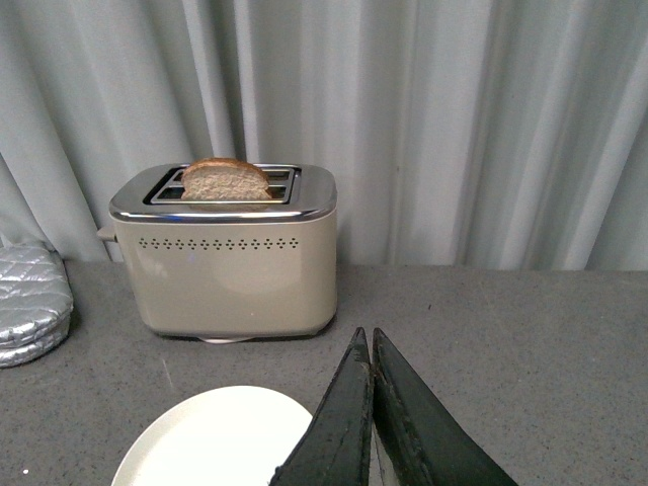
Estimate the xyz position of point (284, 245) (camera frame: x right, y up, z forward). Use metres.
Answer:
(-0.043, 0.003, 0.425)

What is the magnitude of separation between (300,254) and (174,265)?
13.8 centimetres

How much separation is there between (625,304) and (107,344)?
70.3 cm

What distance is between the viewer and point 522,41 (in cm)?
52.1

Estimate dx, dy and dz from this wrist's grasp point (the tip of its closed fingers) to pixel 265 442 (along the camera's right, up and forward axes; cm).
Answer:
(-6.4, -16.5, 28.4)

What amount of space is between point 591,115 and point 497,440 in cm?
45.7

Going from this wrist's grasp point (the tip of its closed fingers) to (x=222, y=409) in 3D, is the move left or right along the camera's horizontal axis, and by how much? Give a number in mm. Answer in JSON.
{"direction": "left", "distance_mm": 112}

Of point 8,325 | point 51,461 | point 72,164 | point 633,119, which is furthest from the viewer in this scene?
point 72,164

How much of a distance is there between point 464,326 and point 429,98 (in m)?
0.311

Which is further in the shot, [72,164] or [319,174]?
[72,164]

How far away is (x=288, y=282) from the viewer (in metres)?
0.450

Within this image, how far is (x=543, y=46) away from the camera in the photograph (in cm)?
50.6

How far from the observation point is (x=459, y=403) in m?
0.422

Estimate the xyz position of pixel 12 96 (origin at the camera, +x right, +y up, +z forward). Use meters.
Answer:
(-0.412, 0.200, 0.527)

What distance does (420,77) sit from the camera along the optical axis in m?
0.548

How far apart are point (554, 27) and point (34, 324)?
716 millimetres

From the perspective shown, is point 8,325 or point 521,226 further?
point 521,226

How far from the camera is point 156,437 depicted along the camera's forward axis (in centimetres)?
37.9

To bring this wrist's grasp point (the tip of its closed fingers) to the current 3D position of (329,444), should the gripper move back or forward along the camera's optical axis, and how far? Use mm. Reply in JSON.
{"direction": "back", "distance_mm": 37}

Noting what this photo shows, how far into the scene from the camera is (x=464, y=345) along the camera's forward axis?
49.7 cm

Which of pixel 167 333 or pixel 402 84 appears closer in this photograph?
pixel 167 333

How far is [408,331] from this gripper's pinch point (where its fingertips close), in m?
0.439

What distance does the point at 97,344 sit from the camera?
50.2cm

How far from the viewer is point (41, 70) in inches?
21.35

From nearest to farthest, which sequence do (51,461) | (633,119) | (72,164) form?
1. (51,461)
2. (633,119)
3. (72,164)

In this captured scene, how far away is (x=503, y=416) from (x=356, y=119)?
1.321 feet

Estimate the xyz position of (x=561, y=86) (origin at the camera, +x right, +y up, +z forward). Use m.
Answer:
(0.302, 0.206, 0.510)
